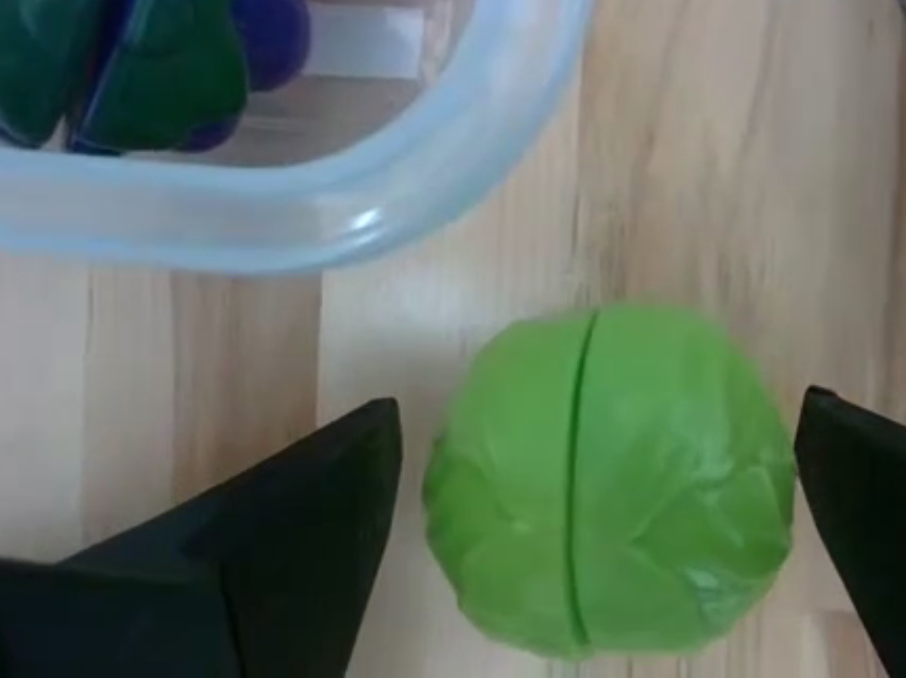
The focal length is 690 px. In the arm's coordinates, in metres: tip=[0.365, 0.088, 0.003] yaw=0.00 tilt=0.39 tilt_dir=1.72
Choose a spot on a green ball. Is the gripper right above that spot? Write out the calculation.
Green ball: at (612, 474)
Going straight down, the gripper lands at: (594, 424)
Gap right in the image ≈ 0.001 m
Gap up in the image ≈ -0.002 m
Image right, in the arm's axes = (cos(yaw), sin(yaw)) = (cos(0.00), sin(0.00)) = (1.000, 0.000)
Image up, in the arm's axes = (-sin(yaw), cos(yaw)) = (0.000, 1.000)
Move = gap right * image right + gap up * image up = 0.001 * (1.000, 0.000) + (-0.002) * (0.000, 1.000) = (0.001, -0.002) m
Goal = tip + move = (0.365, 0.088) + (0.001, -0.002) = (0.366, 0.086) m
Distance to move = sqrt(0.001^2 + (-0.002)^2) = 0.002 m
Lined up (within 0.02 m)? 0.002 < 0.02, so yes
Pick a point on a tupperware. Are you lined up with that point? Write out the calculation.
Tupperware: at (310, 196)
Going straight down, the gripper lands at: (594, 424)
Gap right in the image ≈ -0.023 m
Gap up in the image ≈ 0.025 m
Image right, in the arm's axes = (cos(yaw), sin(yaw)) = (cos(0.00), sin(0.00)) = (1.000, 0.000)
Image up, in the arm's axes = (-sin(yaw), cos(yaw)) = (0.000, 1.000)
Move = gap right * image right + gap up * image up = -0.023 * (1.000, 0.000) + 0.025 * (0.000, 1.000) = (-0.023, 0.025) m
Goal = tip + move = (0.365, 0.088) + (-0.023, 0.025) = (0.342, 0.113) m
Distance to move = sqrt((-0.023)^2 + 0.025^2) = 0.034 m
Lined up (within 0.02 m)? 0.034 >= 0.02, so no
